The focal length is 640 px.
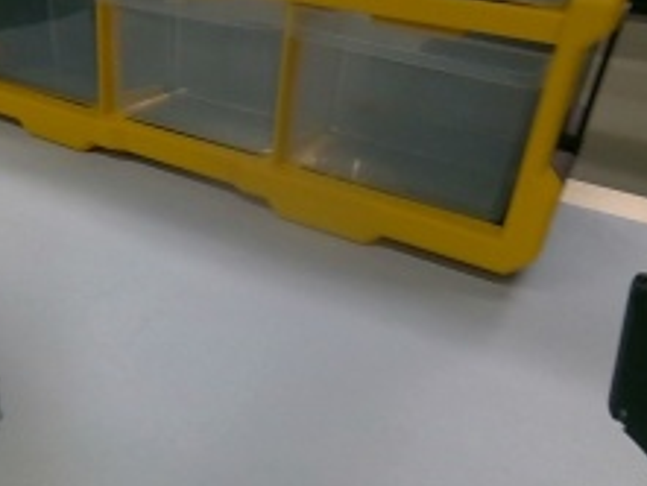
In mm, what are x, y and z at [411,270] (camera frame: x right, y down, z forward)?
(40, 13, 306)

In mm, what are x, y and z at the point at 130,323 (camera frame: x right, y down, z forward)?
(-76, 32, 244)

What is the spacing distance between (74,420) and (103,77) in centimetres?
23.3

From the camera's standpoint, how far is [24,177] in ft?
1.122

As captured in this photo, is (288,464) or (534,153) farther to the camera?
(534,153)

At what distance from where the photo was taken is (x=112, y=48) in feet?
1.176

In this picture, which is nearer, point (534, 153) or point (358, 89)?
point (534, 153)

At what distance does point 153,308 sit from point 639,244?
257 mm

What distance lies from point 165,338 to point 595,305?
19.0cm

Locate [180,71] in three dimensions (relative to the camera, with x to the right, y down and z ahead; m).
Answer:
(-0.080, -0.095, 0.346)

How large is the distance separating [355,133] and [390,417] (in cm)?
15.0

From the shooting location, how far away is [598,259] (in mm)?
339

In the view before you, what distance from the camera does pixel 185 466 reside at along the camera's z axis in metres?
0.188

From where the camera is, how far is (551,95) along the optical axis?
0.866ft

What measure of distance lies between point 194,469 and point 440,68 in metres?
0.189

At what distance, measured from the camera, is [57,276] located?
0.264 meters

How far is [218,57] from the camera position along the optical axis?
0.333 meters

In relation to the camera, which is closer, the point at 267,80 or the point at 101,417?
the point at 101,417

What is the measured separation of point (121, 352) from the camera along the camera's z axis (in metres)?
0.228

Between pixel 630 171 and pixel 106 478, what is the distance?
151.2cm

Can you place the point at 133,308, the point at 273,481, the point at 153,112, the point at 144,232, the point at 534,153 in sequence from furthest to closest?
the point at 153,112
the point at 144,232
the point at 534,153
the point at 133,308
the point at 273,481

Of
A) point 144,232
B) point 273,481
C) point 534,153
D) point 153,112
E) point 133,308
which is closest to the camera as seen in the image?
point 273,481

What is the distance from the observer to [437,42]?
0.276 meters
